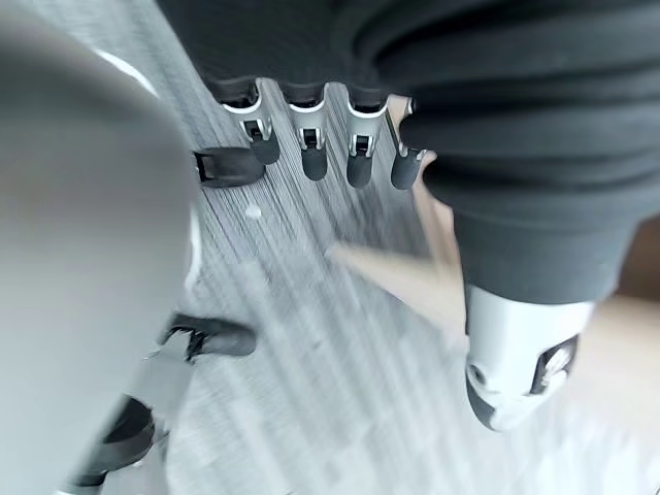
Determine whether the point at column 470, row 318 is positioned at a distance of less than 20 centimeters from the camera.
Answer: Yep
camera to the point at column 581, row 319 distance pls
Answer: Roughly 6.0 centimeters
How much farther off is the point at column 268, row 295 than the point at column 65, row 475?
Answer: Roughly 50.3 centimeters
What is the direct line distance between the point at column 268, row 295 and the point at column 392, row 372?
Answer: Roughly 35.4 centimeters
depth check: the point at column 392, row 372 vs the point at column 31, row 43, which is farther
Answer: The point at column 392, row 372
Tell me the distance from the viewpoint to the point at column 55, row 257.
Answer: Roughly 12.8 centimeters
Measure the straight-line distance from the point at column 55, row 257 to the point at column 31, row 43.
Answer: Roughly 9.5 centimeters
